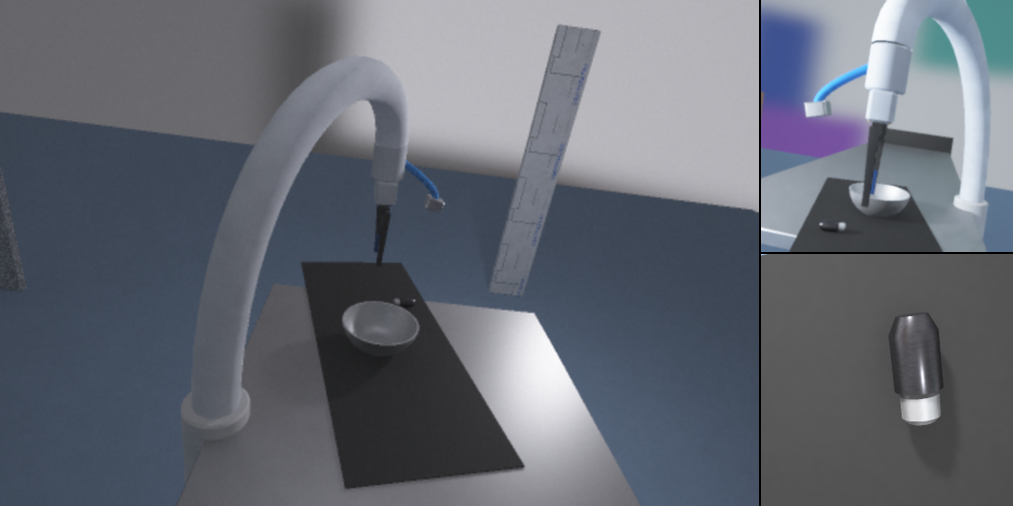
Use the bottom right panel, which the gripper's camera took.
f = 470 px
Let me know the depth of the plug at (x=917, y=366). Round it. Roughly 19 cm from the viewpoint.
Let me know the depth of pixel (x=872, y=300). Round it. Roughly 20 cm from the viewpoint.
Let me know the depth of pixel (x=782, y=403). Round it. Roughly 20 cm from the viewpoint.
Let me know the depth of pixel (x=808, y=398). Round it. Roughly 20 cm from the viewpoint.
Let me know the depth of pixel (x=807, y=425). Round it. Roughly 20 cm from the viewpoint.
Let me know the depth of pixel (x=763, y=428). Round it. Roughly 20 cm from the viewpoint.
